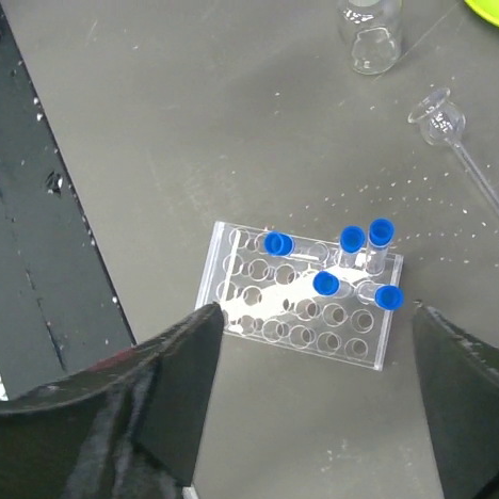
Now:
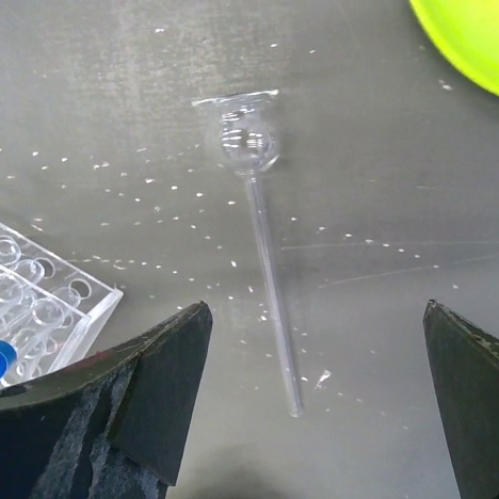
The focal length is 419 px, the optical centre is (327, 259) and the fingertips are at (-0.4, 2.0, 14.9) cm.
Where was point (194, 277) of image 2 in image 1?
[443, 232]
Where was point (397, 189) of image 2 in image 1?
out of view
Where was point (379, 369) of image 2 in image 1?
out of view
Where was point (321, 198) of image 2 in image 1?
out of view
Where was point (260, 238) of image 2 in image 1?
[475, 186]
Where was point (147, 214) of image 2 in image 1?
[399, 205]
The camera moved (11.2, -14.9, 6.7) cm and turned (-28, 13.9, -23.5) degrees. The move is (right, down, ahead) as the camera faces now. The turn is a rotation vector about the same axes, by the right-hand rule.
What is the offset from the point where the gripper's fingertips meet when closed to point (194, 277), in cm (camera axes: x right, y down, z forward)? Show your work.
Same point in image 1: (443, 232)
Lens distortion: small
Corrected for the turn = (443, 232) rotated by (28, -13.9, 23.5) degrees = (394, 48)
Disparity in y = 48 − 277 = -229 px
Pixels from centre = 48 − 259 = -211 px
Depth = (focal length × move down − pixels from centre × move ahead) ÷ disparity = (419 × (-14.9) − (-211) × 6.7) ÷ (-229) = (-6243.1 − (-1413.7)) ÷ (-229) = -4829.4 ÷ (-229) = 21.1 cm
Right of the camera = (x − centre x) × depth ÷ focal length = (194 − 327) × 21.1 ÷ 419 = -6.7 cm
Down from the camera = (y − centre y) × depth ÷ focal length = (277 − 259) × 21.1 ÷ 419 = 0.9 cm
From the fingertips = (right, down, depth) − fingertips = (-6.7, 0.9, 21.1) − (-0.4, 2.0, 14.9) = (-6.3, -1.1, 6.2) cm
If I closed now, would that point be between the fingertips? no
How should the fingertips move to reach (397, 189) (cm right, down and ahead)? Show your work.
Same point in image 1: out of view, so can't triangulate
Depth ≈ 20.1 cm
Right of the camera = (x − centre x) × depth ÷ focal length = (397 − 327) × 20.1 ÷ 419 = 3.4 cm
Down from the camera = (y − centre y) × depth ÷ focal length = (189 − 259) × 20.1 ÷ 419 = -3.4 cm
From the fingertips = (right, down, depth) − fingertips = (3.4, -3.4, 20.1) − (-0.4, 2.0, 14.9) = (3.8, -5.4, 5.2) cm
If I closed now, would that point be between the fingertips? no
